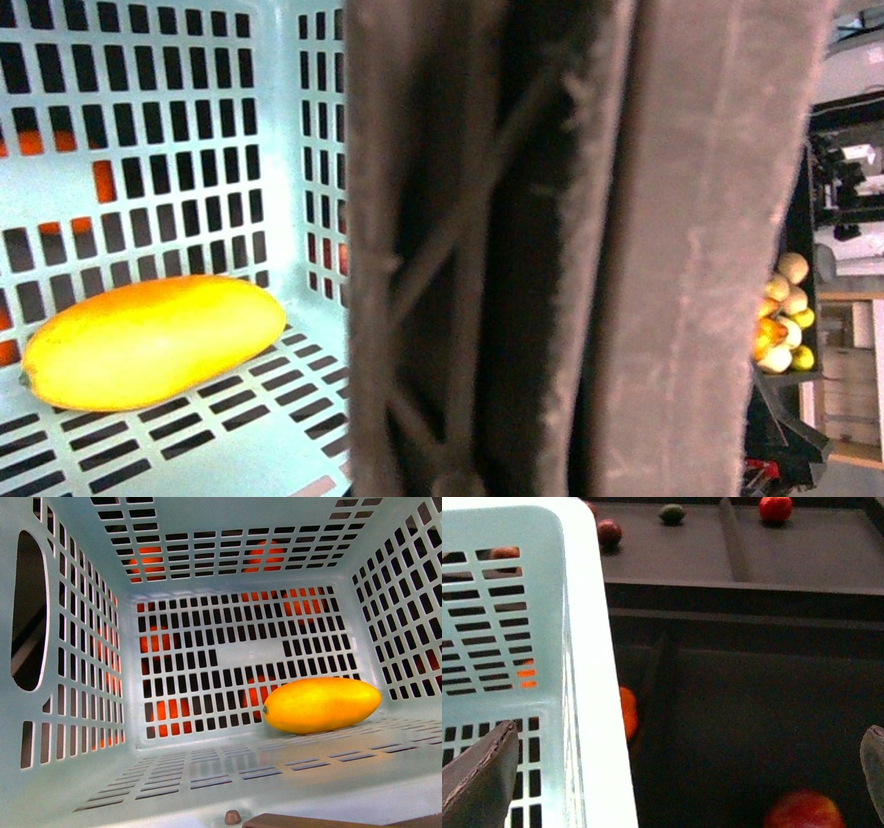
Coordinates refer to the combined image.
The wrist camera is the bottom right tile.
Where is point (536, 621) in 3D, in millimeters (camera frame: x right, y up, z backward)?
(-89, 29, -290)

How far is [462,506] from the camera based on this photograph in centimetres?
22.3

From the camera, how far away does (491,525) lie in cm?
23.3

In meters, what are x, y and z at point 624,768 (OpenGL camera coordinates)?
(-0.014, -0.038, -0.150)

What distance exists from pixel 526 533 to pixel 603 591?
78 millimetres

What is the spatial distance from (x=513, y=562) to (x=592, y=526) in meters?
0.06

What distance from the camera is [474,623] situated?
11.55 inches

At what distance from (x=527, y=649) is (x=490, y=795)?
0.795 ft

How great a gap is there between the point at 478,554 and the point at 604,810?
0.21 m

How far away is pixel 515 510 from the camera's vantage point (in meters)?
0.23

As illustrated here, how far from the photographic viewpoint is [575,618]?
7.40 inches

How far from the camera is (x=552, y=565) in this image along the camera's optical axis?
0.841 ft

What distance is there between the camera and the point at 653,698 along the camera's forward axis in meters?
0.60

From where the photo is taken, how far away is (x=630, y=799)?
0.14 metres

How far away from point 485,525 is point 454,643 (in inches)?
4.05

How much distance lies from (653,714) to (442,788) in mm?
505

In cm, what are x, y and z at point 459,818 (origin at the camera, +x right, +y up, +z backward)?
(-3.7, -2.8, -7.5)

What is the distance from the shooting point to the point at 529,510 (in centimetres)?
23.0
